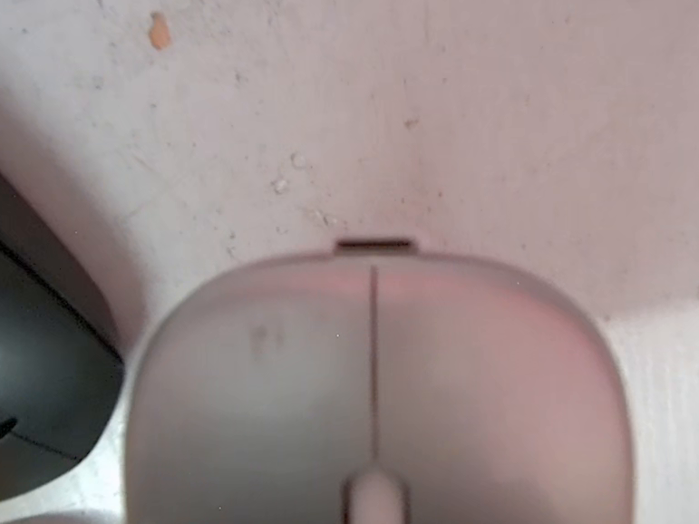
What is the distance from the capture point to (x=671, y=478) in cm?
14.5

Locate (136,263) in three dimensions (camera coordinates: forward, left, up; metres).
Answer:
(0.137, 0.046, 0.000)

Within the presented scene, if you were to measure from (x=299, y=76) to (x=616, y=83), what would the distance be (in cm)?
6.5

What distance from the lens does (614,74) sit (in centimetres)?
12.2

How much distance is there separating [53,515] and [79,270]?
63 millimetres

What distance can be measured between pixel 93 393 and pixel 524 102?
105mm

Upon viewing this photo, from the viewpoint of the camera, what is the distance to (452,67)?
123mm

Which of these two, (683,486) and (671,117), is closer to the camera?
(671,117)

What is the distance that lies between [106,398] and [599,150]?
114mm

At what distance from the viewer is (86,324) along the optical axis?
0.411 ft

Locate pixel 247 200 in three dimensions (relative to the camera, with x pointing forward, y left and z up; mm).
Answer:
(132, 21, 12)

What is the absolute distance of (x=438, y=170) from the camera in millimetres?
129

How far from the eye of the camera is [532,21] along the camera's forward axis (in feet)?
0.40

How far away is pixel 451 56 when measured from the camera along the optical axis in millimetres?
123

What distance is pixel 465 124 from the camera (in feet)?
0.41

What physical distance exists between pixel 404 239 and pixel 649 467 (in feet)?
0.27

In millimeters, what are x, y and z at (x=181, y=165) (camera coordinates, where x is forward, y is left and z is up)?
(131, 34, 19)

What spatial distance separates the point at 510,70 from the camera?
0.12 metres
